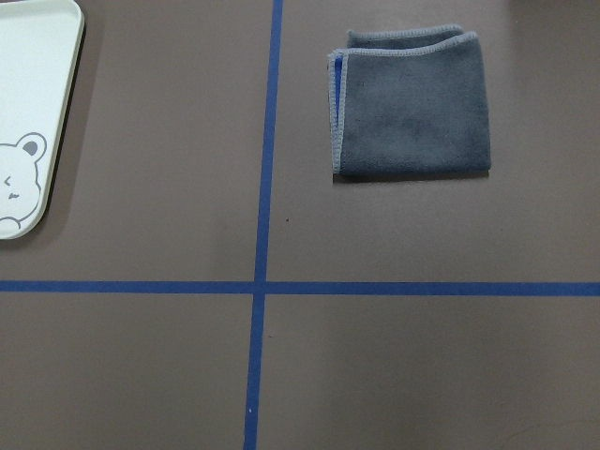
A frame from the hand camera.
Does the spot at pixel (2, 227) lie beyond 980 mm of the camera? No
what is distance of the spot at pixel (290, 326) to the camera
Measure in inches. 13.5 in
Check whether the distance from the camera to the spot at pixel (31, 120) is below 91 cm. Yes
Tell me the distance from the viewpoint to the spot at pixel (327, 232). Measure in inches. 14.0 in
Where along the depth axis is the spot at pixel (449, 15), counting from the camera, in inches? 15.4 in
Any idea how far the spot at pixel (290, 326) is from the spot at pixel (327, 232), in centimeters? 8.1 cm
